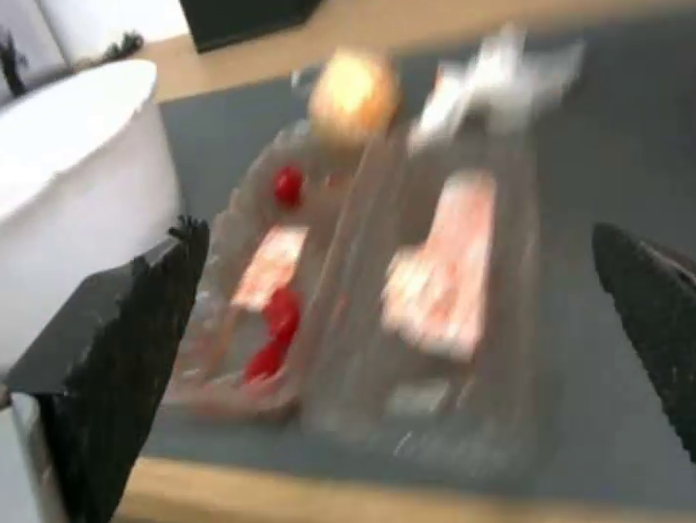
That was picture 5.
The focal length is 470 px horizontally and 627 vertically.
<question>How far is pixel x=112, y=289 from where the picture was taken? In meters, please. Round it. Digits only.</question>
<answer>0.09</answer>
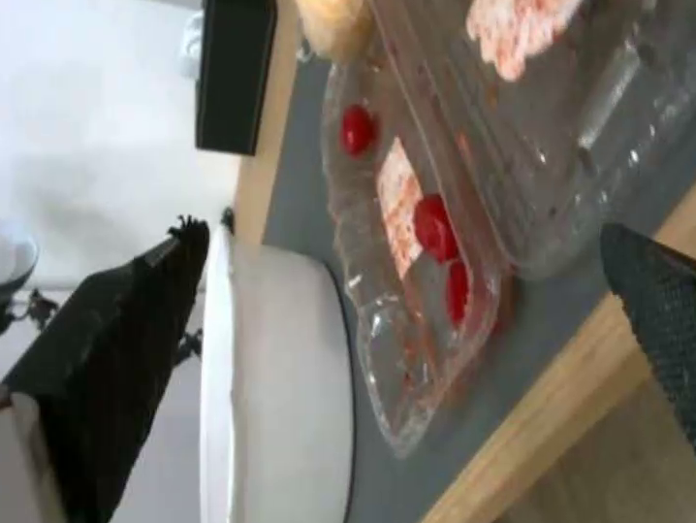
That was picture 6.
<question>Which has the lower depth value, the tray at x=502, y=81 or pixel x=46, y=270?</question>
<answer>tray at x=502, y=81</answer>
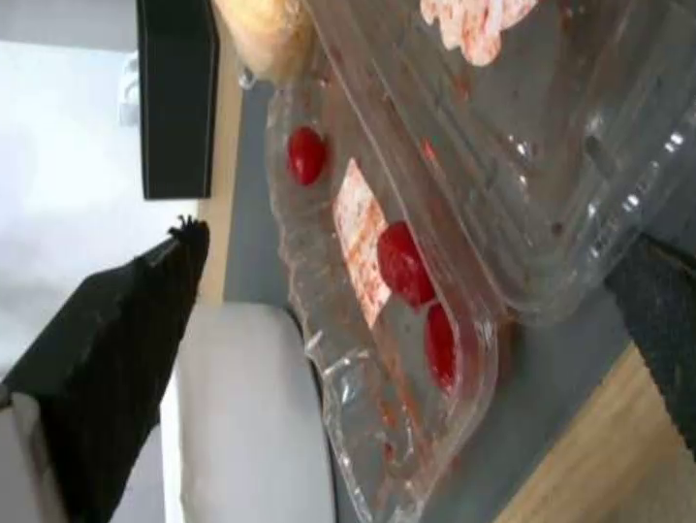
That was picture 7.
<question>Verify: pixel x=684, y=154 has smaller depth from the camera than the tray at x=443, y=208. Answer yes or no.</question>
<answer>Yes.</answer>
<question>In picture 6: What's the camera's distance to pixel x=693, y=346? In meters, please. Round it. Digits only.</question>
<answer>0.09</answer>
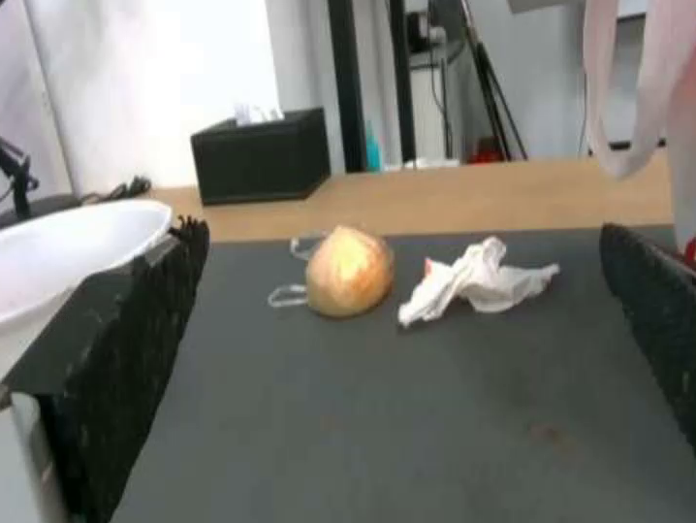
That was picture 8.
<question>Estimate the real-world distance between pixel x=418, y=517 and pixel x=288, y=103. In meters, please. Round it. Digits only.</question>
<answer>0.74</answer>
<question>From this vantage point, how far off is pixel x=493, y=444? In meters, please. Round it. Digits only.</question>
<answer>0.29</answer>
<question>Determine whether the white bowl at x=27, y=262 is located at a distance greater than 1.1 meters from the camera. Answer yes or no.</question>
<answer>No.</answer>
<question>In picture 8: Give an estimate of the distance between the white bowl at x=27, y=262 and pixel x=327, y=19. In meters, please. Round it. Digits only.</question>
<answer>0.73</answer>
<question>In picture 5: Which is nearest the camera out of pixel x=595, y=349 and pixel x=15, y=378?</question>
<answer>pixel x=15, y=378</answer>
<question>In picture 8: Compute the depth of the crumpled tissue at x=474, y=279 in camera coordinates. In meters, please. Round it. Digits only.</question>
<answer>0.40</answer>
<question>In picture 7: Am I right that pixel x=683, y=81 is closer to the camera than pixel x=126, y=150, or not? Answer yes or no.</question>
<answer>Yes.</answer>
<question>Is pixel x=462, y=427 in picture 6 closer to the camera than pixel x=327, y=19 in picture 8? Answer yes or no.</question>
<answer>Yes.</answer>
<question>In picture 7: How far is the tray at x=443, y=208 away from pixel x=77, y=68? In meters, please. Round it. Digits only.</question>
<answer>0.68</answer>
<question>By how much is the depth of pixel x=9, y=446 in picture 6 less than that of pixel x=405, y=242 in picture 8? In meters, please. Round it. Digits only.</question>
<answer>0.49</answer>
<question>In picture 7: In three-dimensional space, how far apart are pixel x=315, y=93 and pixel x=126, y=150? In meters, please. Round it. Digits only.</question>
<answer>0.59</answer>
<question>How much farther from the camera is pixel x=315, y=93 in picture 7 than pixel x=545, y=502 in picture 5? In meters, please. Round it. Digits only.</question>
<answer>0.11</answer>
